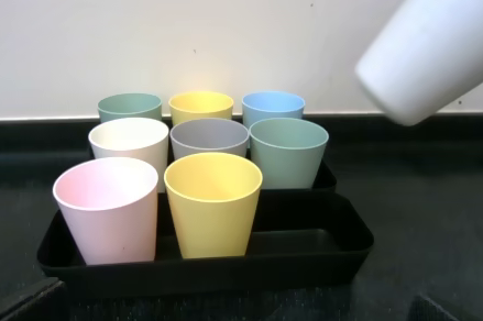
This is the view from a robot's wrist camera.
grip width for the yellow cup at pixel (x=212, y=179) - 6.4 cm
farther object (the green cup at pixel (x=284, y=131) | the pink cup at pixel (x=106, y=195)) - The green cup
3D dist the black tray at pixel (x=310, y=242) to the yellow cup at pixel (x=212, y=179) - 11.8 cm
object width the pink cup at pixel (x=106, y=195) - 6.7 cm
